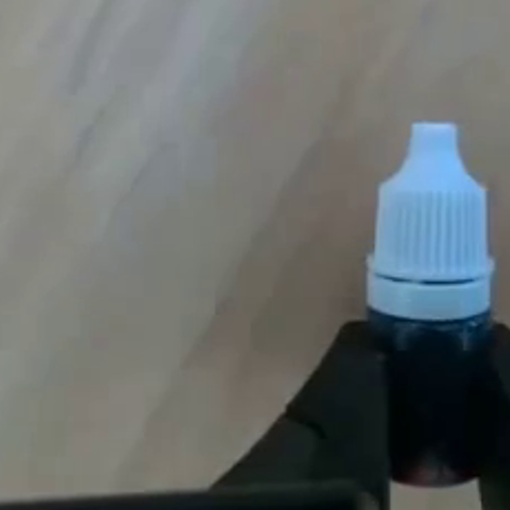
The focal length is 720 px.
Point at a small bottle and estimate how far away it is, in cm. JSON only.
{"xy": [429, 264], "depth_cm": 9.3}
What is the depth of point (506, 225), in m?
0.110
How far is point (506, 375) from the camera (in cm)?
8.6
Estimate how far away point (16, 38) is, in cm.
10.1
